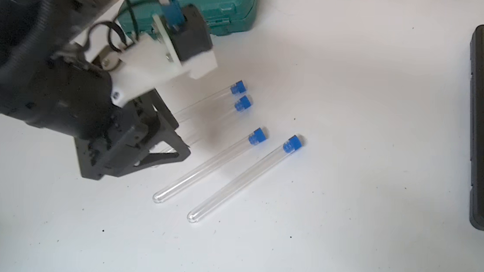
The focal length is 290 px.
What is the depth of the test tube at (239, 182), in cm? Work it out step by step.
Physical size ≈ 16.6 cm
Endpoints: (188, 220), (299, 139)
Apparent size = √((299 − 188)² + (220 − 139)²) = 137 px
Depth = focal length × physical size ÷ apparent size = 290 × 16.6 ÷ 137 = 35.1 cm
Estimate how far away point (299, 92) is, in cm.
42.1
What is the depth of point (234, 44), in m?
0.505
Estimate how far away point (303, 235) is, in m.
0.319
